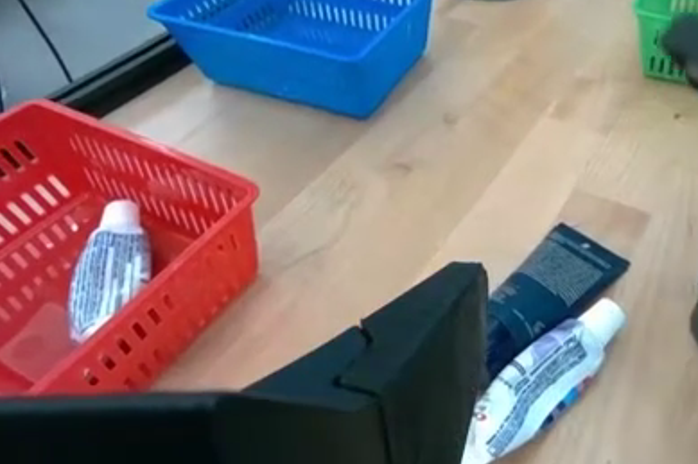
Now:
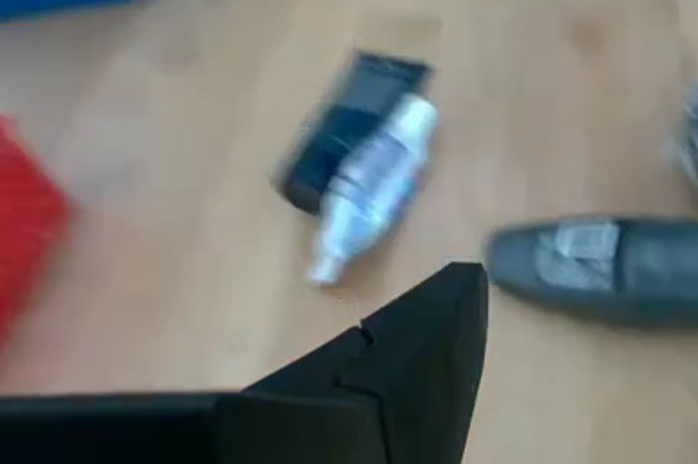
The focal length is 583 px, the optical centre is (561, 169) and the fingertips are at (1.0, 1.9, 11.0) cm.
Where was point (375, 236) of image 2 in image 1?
[522, 442]
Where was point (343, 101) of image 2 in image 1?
[533, 271]
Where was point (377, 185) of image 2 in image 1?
[542, 381]
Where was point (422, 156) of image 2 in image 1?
[594, 360]
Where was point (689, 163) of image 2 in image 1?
out of view
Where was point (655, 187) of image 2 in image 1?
out of view
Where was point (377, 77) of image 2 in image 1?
[571, 257]
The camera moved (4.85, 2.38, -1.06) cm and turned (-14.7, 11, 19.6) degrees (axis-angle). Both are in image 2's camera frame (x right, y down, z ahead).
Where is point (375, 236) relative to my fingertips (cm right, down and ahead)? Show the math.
Match in image 1: (522, 442)
Lens distortion: small
Corrected for the turn = (522, 442) rotated by (14.7, -11, -19.6) degrees = (481, 297)
Shift in x = 481 - 375 = 106 px
Pixels from centre = 481 - 561 = -80 px
Depth = (focal length · move right - pixels from centre · move ahead) / shift = (583 · 4.85 - (-80) · (-1.06)) / 106 = (2827.55 - 84.8) / 106 = 2742.75 / 106 = 25.9 cm
Right of the camera = (x - centre x) · depth / focal length = (375 - 561) · 25.9 / 583 = -8.3 cm
Down from the camera = (y - centre y) · depth / focal length = (236 - 169) · 25.9 / 583 = 3.0 cm
From the fingertips = (right, down, depth) - fingertips = (-8.3, 3.0, 25.9) - (1.0, 1.9, 11.0) = (-9.3, 1.1, 14.9) cm
Between the fingers? no
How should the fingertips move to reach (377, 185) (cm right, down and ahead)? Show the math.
Match in image 1: (542, 381)
Lens distortion: small
Corrected for the turn = (542, 381) rotated by (14.7, -11, -19.6) degrees = (479, 240)
Shift in x = 479 - 377 = 102 px
Pixels from centre = 479 - 561 = -82 px
Depth = (focal length · move right - pixels from centre · move ahead) / shift = (583 · 4.85 - (-82) · (-1.06)) / 102 = (2827.55 - 86.92) / 102 = 2740.63 / 102 = 26.9 cm
Right of the camera = (x - centre x) · depth / focal length = (377 - 561) · 26.9 / 583 = -8.5 cm
Down from the camera = (y - centre y) · depth / focal length = (185 - 169) · 26.9 / 583 = 0.7 cm
From the fingertips = (right, down, depth) - fingertips = (-8.5, 0.7, 26.9) - (1.0, 1.9, 11.0) = (-9.5, -1.2, 15.9) cm
Between the fingers? no
